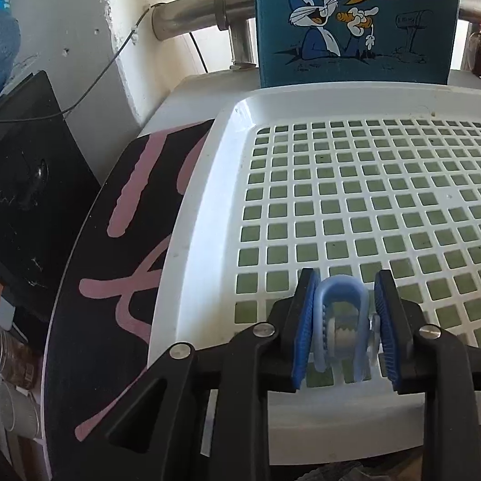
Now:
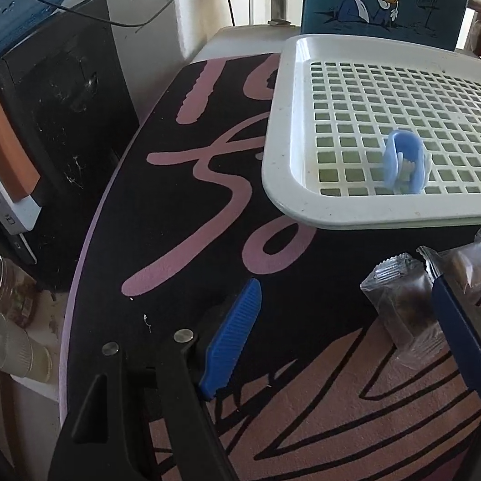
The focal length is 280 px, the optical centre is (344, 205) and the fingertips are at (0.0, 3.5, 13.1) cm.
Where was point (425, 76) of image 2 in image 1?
[407, 127]
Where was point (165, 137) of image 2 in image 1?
[96, 256]
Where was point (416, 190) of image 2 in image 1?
[357, 376]
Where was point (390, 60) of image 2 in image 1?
[361, 111]
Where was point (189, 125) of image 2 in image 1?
[118, 239]
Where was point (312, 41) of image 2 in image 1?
[258, 101]
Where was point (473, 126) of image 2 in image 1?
[469, 208]
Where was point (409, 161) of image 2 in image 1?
[346, 330]
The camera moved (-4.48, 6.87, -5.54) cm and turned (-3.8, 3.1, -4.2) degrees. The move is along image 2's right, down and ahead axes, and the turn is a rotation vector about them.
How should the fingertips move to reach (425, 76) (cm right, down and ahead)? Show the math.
In image 1: (407, 127)
Lens distortion: too large to triangulate
Depth ≈ 28.8 cm
Right of the camera ≈ 9.3 cm
Down from the camera ≈ -14.9 cm
From the fingertips = (right, down, depth) − fingertips = (9.3, -14.9, 28.8) − (0.0, 3.5, 13.1) = (9.3, -18.4, 15.7) cm
Would closing now pinch that exact spot? no
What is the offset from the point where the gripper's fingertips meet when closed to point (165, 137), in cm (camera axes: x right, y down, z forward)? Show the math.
In image 1: (96, 256)
Lens distortion: too large to triangulate
Depth ≈ 18.5 cm
Right of the camera ≈ -14.2 cm
Down from the camera ≈ -5.4 cm
From the fingertips = (right, down, depth) − fingertips = (-14.2, -5.4, 18.5) − (0.0, 3.5, 13.1) = (-14.2, -8.9, 5.4) cm
Would closing now pinch that exact spot? no
